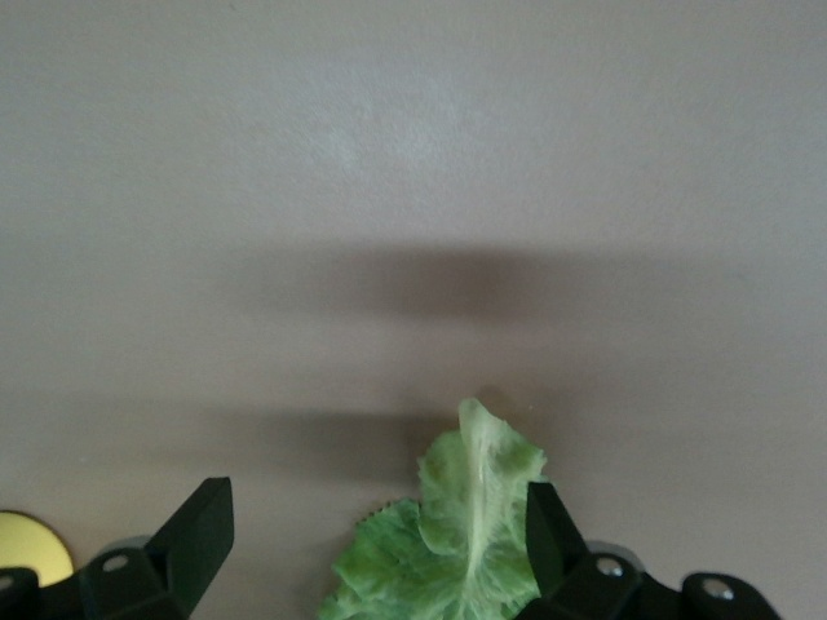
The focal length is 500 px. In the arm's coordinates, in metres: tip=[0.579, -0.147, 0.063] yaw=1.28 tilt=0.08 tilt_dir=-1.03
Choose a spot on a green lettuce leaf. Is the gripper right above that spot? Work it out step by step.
Green lettuce leaf: pixel (441, 558)
Spot straight below the gripper: (399, 417)
Offset right in the picture ≈ 0.019 m
Offset up in the picture ≈ -0.067 m
Picture right, in the arm's axes = (cos(yaw), sin(yaw)) = (cos(1.28), sin(1.28)) = (0.287, 0.958)
Picture up, in the arm's axes = (-sin(yaw), cos(yaw)) = (-0.958, 0.287)
Move = offset right · picture right + offset up · picture up = 0.019 · (0.287, 0.958) + (-0.067) · (-0.958, 0.287) = (0.070, -0.001) m
New position = tip + move = (0.579, -0.147) + (0.070, -0.001) = (0.649, -0.148) m
Length of the move = √(0.070² + (-0.001)²) = 0.070 m
Lined up (within 0.02 m)? 0.070 ≥ 0.02, so no
